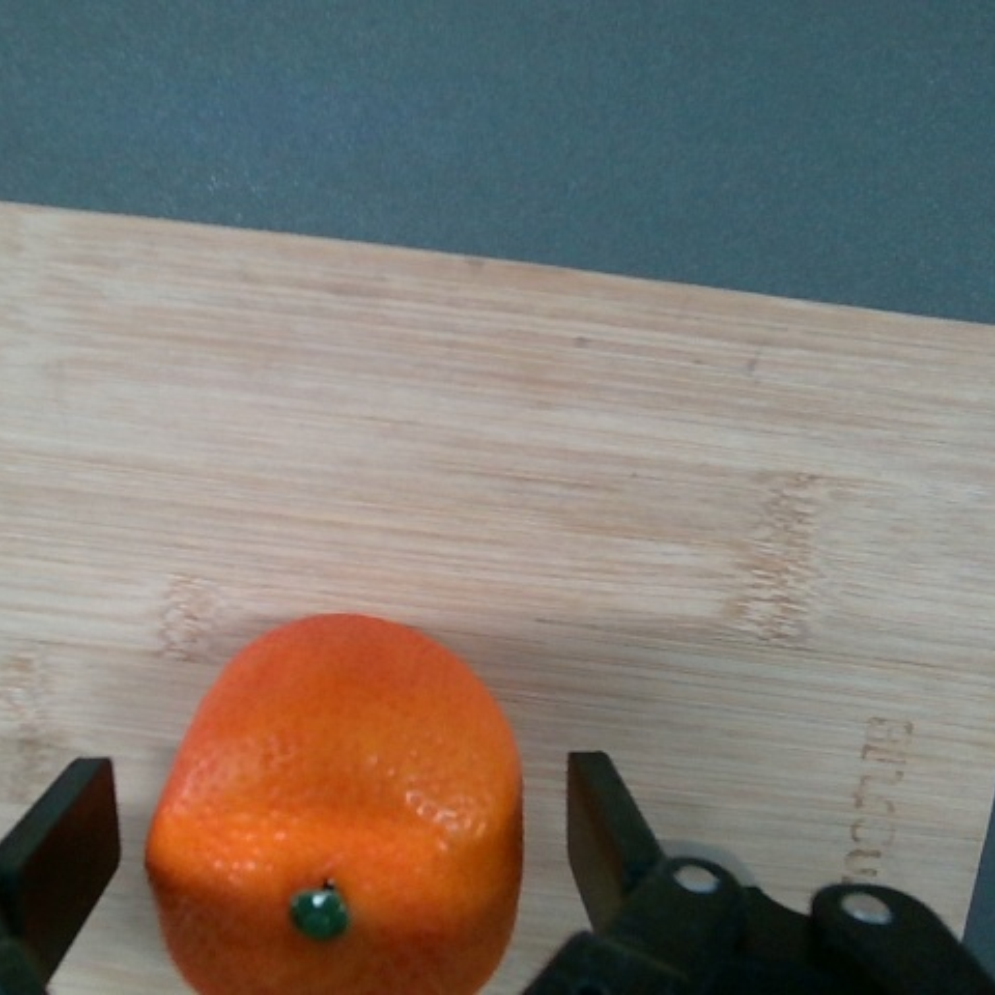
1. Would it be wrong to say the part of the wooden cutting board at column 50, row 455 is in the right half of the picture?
yes
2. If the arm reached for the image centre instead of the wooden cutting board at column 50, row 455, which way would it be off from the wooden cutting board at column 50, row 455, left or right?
right
